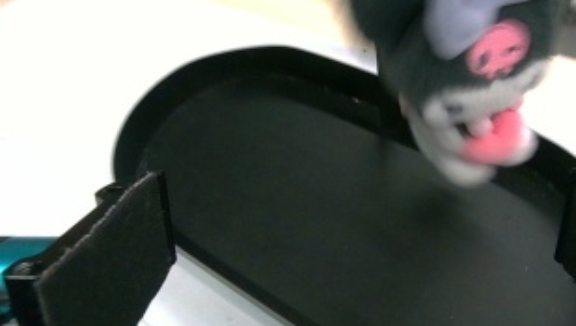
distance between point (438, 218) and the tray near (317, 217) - 70 mm.
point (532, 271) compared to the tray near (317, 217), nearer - Point (532, 271).
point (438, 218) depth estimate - 224 mm.
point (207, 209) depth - 255 mm.
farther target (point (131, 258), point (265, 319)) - Point (265, 319).
